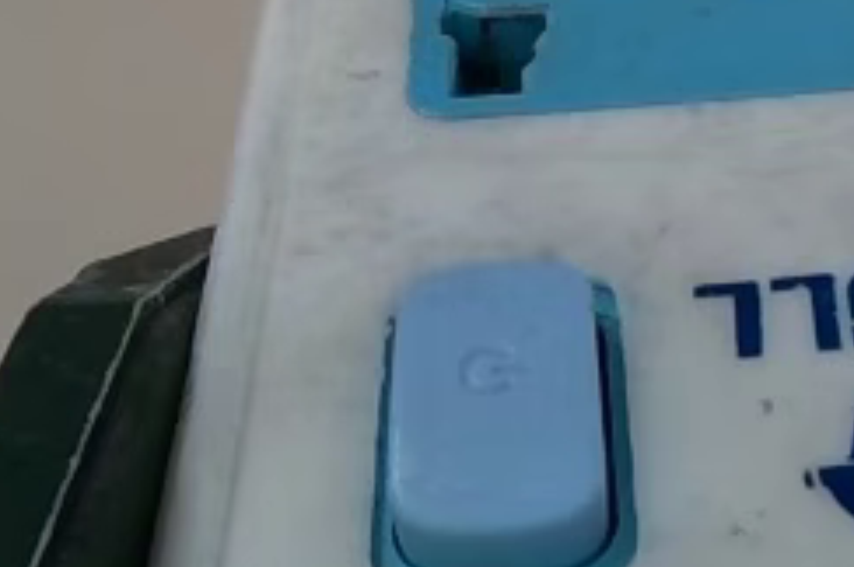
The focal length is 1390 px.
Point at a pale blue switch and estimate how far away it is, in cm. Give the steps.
Pixel: (495, 414)
Endpoints: (386, 423), (607, 423)
Apparent size = 607 - 386 = 221 px
Actual size: about 1.1 cm
Distance = focal length * actual size / apparent size = 1390 * 1.1 / 221 = 6.9 cm
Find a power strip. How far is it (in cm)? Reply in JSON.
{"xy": [715, 467], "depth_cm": 6.9}
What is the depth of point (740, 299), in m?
0.076
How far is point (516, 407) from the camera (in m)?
0.069
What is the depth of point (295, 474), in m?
0.070
